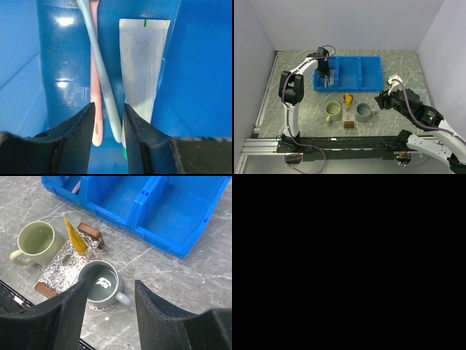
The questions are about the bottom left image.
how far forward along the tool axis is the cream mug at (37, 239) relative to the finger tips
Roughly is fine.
~10 inches
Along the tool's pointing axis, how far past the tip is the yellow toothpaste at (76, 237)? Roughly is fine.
~6 inches
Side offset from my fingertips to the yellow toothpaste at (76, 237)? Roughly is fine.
3 inches left
